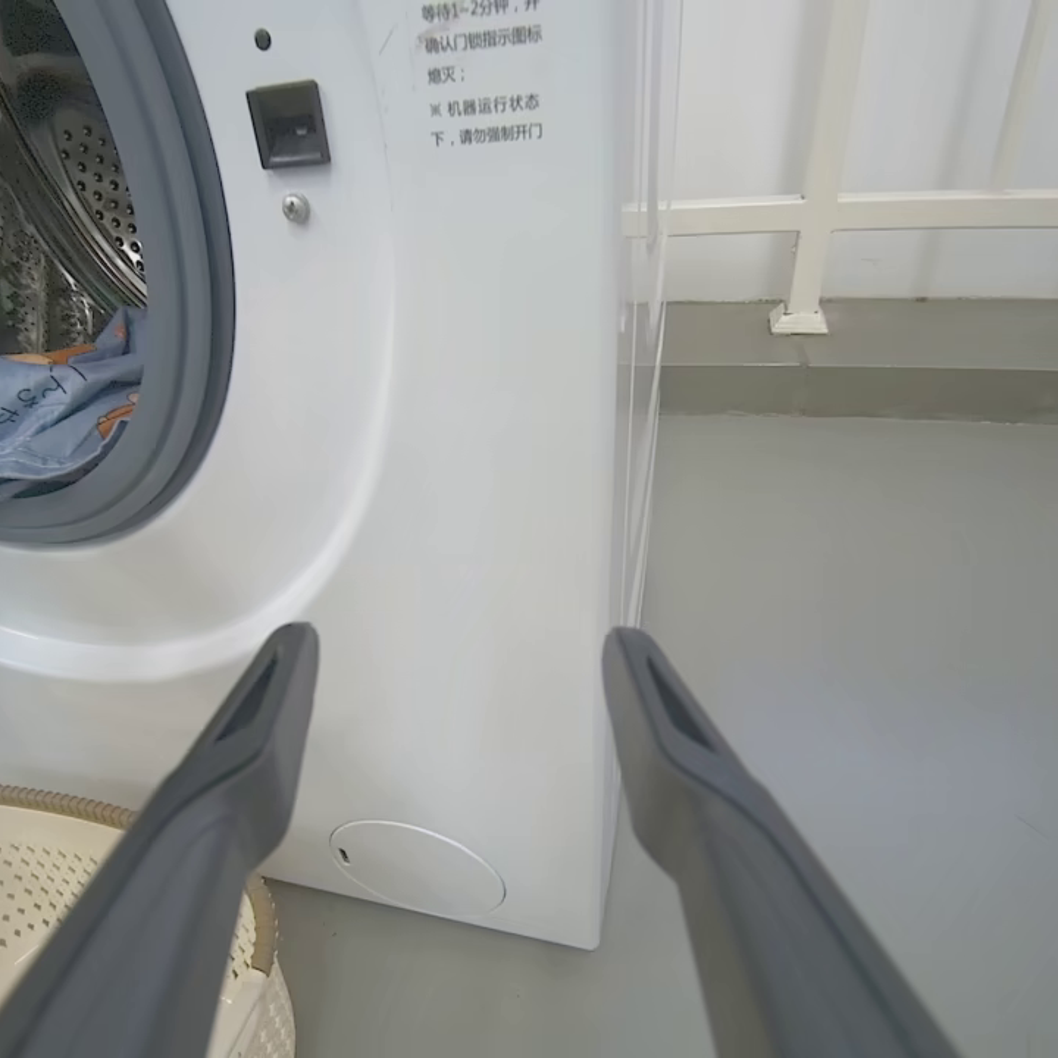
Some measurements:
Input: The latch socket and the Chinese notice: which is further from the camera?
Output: Of the latch socket and the Chinese notice, the more remote from the camera is the latch socket.
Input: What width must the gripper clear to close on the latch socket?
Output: Measured across, the latch socket comes to 21 mm.
